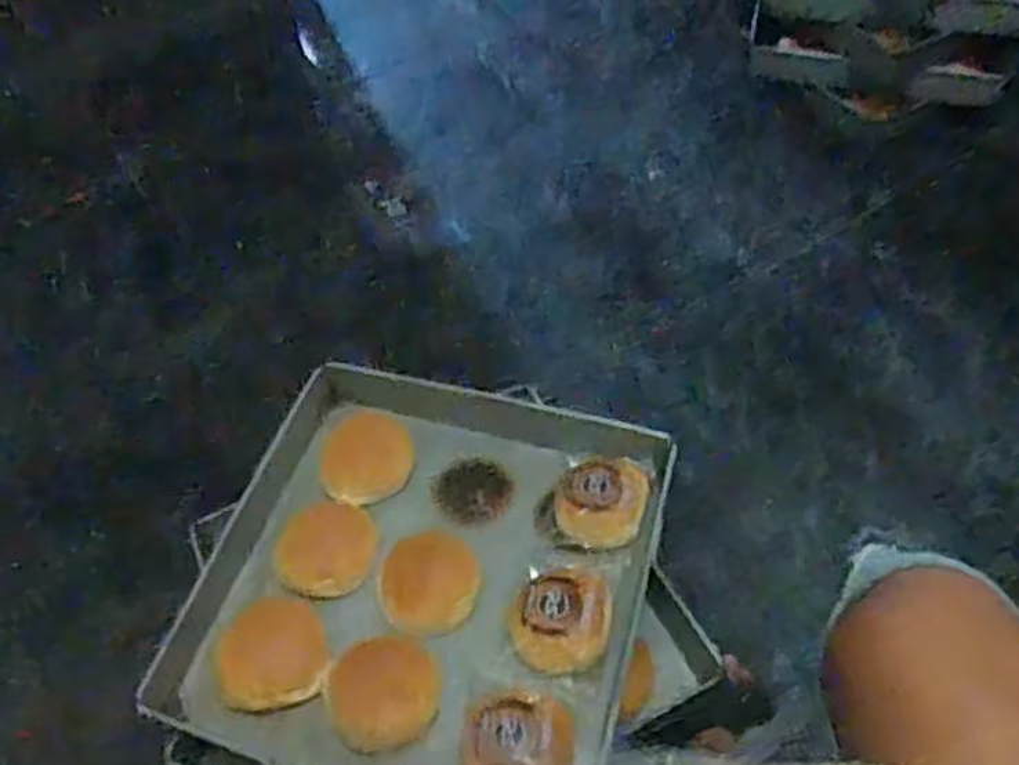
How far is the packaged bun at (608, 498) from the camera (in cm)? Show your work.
Edges: (552, 501), (648, 501)
Actual span ≈ 9.7 cm
Span in pixels = 648 - 552 = 96 px
Focal length ≈ 940 px
Distance = focal length × actual span / span in pixels = 940 × 9.7 / 96 = 95.0 cm
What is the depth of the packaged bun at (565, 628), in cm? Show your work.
Edges: (558, 568), (558, 675)
Actual span ≈ 9.9 cm
Span in pixels = 675 - 568 = 107 px
Distance = focal length × actual span / span in pixels = 940 × 9.9 / 107 = 87.0 cm
